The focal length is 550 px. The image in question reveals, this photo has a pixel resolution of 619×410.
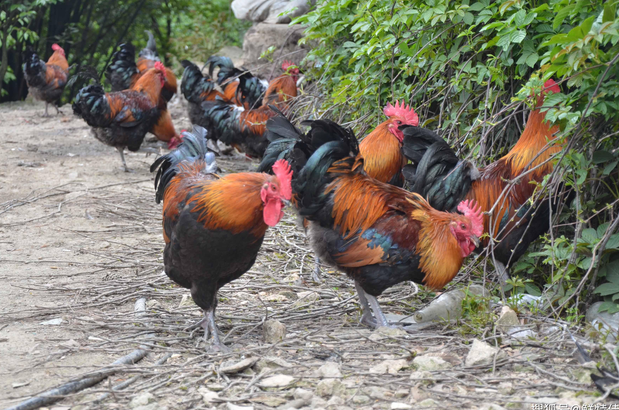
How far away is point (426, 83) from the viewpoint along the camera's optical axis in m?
5.37

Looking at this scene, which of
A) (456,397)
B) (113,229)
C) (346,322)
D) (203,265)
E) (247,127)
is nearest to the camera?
(456,397)

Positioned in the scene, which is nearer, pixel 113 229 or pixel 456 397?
pixel 456 397

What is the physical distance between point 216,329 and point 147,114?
6.16 meters

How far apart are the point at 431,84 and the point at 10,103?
13.3m

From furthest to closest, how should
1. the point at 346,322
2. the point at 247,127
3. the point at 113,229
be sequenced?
the point at 247,127 > the point at 113,229 > the point at 346,322

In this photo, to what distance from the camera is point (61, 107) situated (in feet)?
48.2

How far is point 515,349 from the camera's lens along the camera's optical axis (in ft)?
11.2

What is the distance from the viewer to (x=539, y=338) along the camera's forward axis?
351cm

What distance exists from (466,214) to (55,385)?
9.13 ft

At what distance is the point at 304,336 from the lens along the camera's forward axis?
3655mm

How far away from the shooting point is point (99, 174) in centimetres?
847

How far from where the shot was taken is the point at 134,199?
7.22 metres

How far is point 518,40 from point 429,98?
64.1 inches

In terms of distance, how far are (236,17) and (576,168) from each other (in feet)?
32.9

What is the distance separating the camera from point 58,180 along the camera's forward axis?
796 centimetres

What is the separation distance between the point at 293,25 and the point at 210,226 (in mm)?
7364

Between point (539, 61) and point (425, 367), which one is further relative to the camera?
point (539, 61)

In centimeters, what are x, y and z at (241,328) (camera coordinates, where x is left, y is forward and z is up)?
(49, 397, -89)

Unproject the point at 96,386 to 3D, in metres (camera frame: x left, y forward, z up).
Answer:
(1.18, 3.06, -1.01)

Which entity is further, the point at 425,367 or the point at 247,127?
the point at 247,127

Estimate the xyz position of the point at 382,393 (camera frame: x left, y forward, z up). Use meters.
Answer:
(-0.39, 2.96, -1.01)

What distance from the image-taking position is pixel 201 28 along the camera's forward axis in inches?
620
